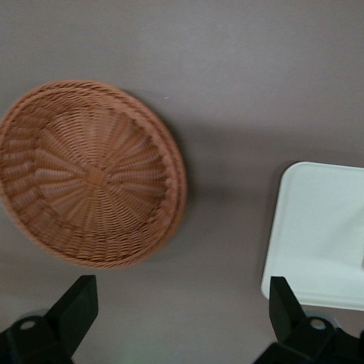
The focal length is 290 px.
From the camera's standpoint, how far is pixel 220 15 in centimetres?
40.4

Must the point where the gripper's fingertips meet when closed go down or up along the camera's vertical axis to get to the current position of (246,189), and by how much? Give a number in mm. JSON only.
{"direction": "up", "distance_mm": 42}

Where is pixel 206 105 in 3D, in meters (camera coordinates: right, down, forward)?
(0.038, -0.116, 0.442)

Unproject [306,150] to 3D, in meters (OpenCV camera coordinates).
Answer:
(0.194, -0.050, 0.442)

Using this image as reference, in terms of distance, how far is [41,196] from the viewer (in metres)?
0.511

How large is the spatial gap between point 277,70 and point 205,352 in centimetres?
54.7

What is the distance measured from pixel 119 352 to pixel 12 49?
0.586m

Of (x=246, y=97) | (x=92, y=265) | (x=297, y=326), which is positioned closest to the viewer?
(x=297, y=326)

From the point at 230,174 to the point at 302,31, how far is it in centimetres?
22.9

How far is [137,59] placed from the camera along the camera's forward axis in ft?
1.431

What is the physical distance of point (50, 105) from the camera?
44.1cm

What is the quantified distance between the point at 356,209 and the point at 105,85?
428mm

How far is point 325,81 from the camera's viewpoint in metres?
0.409

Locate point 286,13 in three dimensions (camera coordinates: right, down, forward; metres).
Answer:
(0.142, -0.230, 0.391)

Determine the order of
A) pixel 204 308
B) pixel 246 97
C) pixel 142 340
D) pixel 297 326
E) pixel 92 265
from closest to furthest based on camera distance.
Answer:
pixel 297 326
pixel 246 97
pixel 92 265
pixel 204 308
pixel 142 340

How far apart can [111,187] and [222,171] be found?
0.181 meters

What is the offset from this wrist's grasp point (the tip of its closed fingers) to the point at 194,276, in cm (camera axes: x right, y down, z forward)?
(2.1, 11.9, 37.6)

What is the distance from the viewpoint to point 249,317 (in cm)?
55.2

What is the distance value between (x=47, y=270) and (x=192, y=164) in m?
0.352

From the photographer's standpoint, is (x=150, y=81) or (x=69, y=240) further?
(x=69, y=240)

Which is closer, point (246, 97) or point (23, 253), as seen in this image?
point (246, 97)

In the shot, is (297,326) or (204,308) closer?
(297,326)

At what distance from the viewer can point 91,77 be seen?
45.3 cm

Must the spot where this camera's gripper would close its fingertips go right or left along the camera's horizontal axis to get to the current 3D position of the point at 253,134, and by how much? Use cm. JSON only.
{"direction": "right", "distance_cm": 10.7}

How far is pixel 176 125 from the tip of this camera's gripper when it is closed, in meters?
0.327

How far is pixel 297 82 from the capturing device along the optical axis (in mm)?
415

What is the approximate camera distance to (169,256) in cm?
53.2
